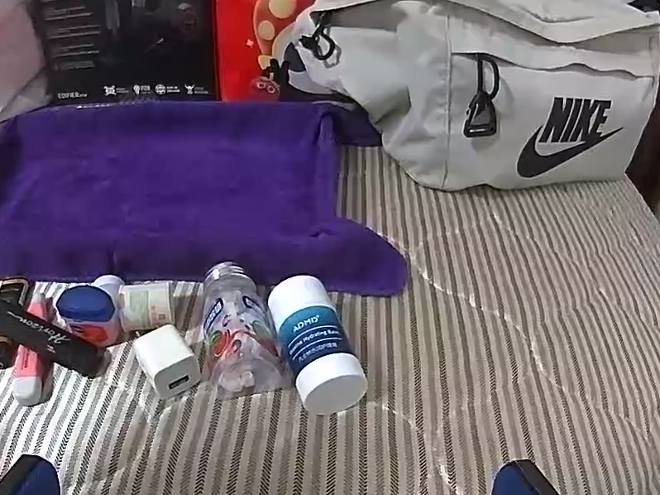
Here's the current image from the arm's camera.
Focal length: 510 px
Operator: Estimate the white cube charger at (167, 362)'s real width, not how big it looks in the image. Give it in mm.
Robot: Roughly 27 millimeters.
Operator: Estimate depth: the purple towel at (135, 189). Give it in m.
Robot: I'd say 0.409 meters.
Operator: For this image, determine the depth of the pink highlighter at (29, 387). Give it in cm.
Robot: I'd say 26.9 centimeters.
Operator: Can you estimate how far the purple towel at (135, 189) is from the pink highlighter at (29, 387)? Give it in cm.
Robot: I get 20.4 centimeters.
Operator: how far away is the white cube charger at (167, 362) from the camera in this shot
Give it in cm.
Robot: That's 26.6 centimeters.
